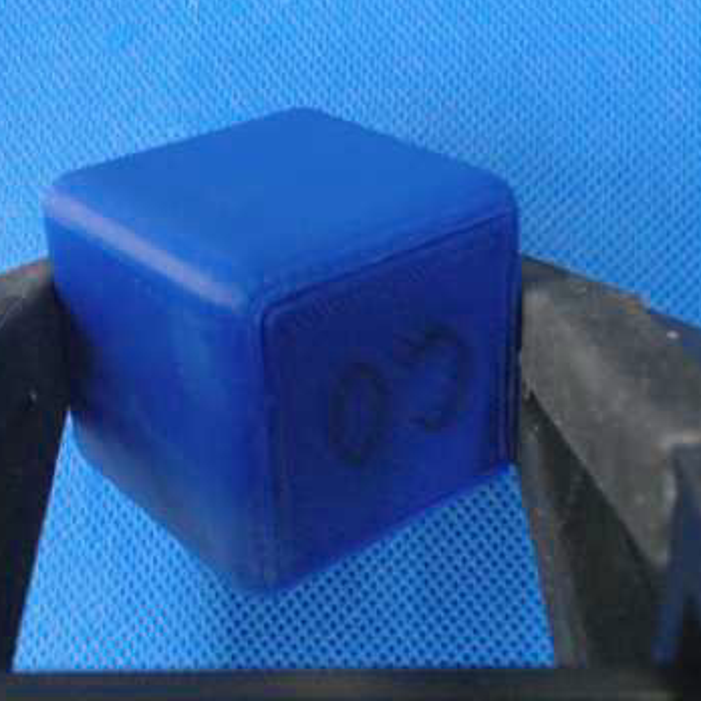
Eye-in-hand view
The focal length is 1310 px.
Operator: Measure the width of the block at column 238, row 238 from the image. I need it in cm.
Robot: 4.7 cm
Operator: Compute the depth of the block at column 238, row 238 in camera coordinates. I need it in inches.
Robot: 5.0 in
